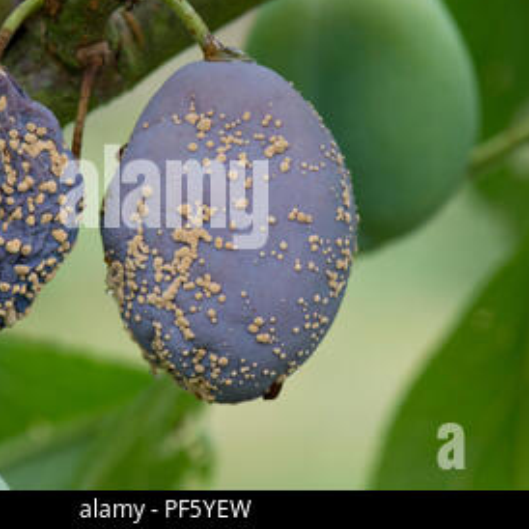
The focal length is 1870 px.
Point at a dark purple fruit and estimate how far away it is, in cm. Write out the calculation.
Position in the image: (230, 228)
Opposite edges: (226, 402), (230, 62)
Size in pixels = sqrt((230 - 226)^2 + (402 - 62)^2) = 340 px
Real size: about 4.2 cm
Distance = focal length * real size / size in pixels = 1870 * 4.2 / 340 = 23.1 cm
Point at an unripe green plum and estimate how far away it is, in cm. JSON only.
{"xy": [379, 85], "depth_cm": 31.5}
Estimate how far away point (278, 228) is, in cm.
22.9
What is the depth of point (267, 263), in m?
0.229
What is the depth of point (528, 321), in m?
0.363
